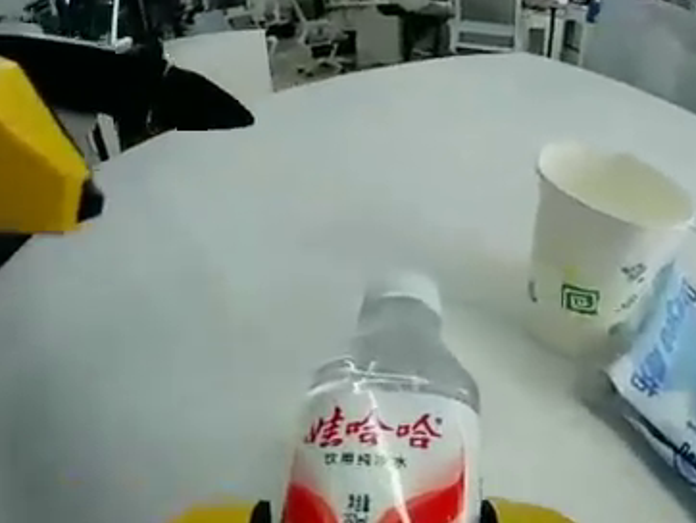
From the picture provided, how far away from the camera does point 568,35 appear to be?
2.82 m

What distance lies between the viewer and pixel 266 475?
5.50 inches

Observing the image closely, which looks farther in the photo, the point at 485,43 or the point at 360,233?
the point at 485,43

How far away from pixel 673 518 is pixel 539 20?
3328 mm

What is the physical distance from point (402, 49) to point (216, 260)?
12.373 ft

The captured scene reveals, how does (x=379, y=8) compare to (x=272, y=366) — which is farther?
(x=379, y=8)

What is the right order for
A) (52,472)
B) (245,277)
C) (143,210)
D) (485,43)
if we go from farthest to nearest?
(485,43) → (143,210) → (245,277) → (52,472)

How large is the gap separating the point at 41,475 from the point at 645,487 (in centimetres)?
27.9

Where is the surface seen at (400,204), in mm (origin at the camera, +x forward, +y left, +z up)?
(288, -37, 41)

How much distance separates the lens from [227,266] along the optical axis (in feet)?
0.81

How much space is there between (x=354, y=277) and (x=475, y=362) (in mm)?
84

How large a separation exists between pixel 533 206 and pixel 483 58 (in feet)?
2.20

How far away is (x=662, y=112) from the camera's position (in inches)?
22.63

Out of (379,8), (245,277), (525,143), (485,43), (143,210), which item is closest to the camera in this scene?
(245,277)

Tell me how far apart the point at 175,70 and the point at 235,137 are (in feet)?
1.01

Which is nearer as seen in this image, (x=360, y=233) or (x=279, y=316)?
(x=279, y=316)

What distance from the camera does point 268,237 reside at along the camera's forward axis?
26.8 cm

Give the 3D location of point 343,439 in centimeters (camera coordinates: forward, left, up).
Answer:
(9.6, 0.1, -4.5)

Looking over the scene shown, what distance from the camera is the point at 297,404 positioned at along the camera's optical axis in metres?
0.17

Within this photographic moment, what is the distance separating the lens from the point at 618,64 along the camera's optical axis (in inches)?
30.80

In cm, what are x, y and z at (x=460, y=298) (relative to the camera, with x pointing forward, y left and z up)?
(20.9, -6.0, -1.9)

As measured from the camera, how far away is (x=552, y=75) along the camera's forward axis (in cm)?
69.3

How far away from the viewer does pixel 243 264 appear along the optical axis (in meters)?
0.25
